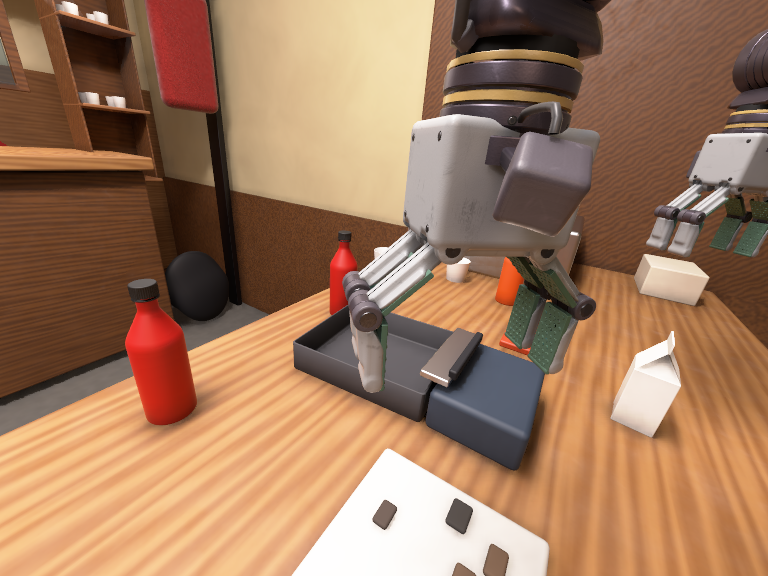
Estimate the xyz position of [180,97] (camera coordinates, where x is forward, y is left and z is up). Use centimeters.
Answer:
(165.9, 106.6, 99.8)

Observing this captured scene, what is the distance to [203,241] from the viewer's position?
8.310 ft

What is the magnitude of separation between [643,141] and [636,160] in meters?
0.056

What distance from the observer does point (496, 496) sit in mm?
341

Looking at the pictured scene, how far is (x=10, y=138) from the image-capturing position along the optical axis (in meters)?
1.855

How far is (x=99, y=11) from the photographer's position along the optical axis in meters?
1.579

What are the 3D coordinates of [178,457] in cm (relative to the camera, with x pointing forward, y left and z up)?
(35.3, 22.9, -18.9)

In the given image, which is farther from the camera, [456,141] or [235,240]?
[235,240]

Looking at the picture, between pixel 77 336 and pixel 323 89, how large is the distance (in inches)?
67.78

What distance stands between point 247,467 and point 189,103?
2015mm

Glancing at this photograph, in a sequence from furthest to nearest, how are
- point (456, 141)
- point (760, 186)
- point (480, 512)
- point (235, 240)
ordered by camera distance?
point (235, 240) → point (760, 186) → point (480, 512) → point (456, 141)

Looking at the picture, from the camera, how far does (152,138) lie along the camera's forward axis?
243.8 cm

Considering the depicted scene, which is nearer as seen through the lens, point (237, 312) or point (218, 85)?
point (218, 85)

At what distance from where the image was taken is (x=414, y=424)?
423 mm

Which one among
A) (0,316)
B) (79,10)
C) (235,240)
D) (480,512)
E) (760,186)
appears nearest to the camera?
(480,512)

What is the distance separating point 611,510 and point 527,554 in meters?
0.127

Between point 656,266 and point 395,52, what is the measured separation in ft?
4.139

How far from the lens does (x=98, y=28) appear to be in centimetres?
148.4

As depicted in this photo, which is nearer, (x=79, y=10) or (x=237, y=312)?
(x=79, y=10)

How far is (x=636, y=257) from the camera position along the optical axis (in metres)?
1.098

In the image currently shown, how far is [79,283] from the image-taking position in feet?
4.960

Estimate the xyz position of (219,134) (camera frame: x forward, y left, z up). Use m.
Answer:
(1.970, 1.023, 0.955)

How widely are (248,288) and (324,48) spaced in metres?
1.628
